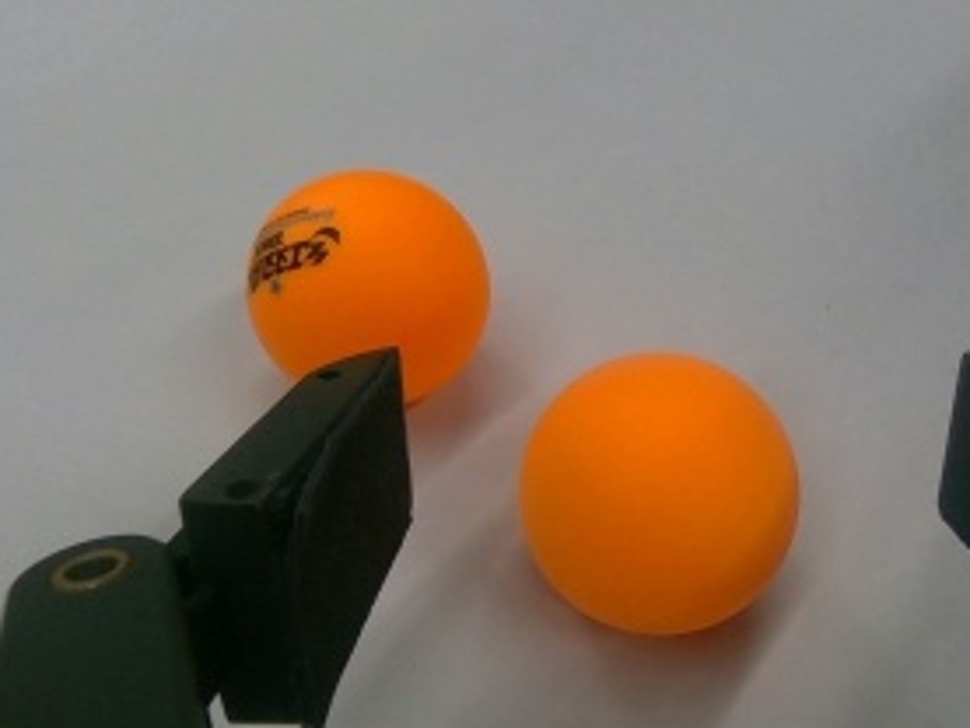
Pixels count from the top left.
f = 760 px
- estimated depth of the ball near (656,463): 9.5 cm.
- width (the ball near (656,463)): 3.8 cm.
